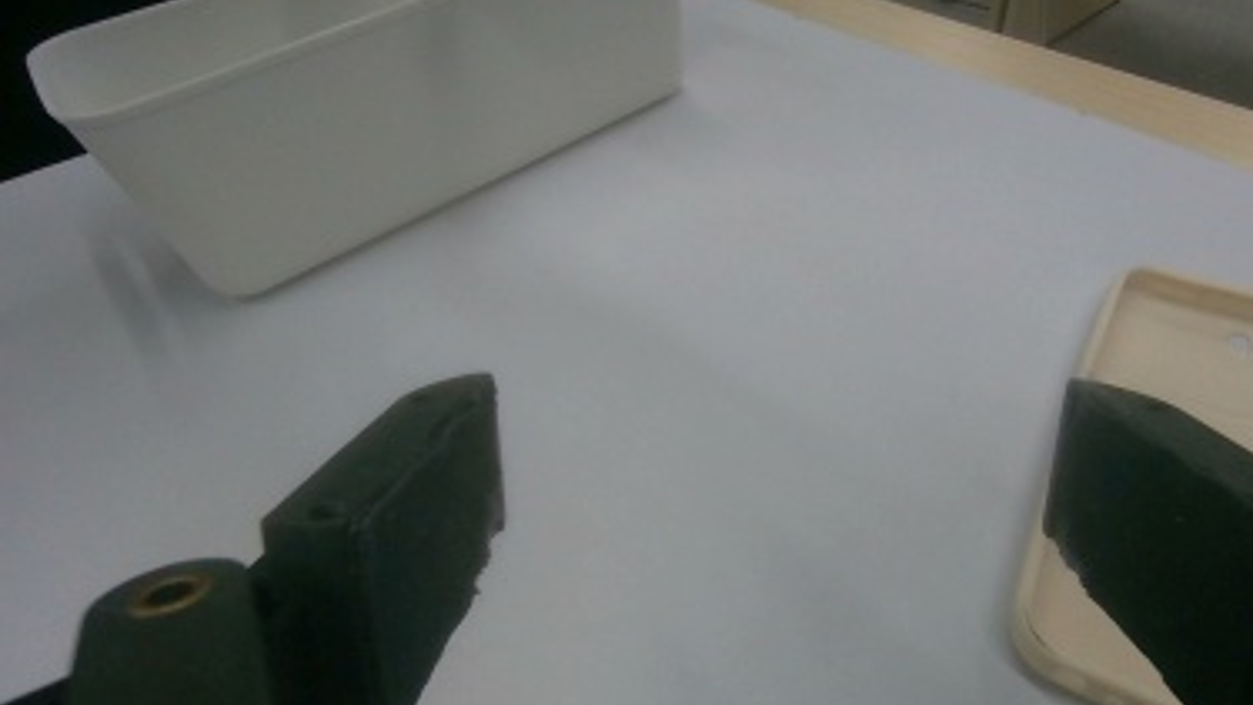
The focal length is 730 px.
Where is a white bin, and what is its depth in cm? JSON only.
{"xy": [299, 105], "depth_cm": 28.4}
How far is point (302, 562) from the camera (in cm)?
6.3
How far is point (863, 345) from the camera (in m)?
0.271
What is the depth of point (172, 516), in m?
0.246
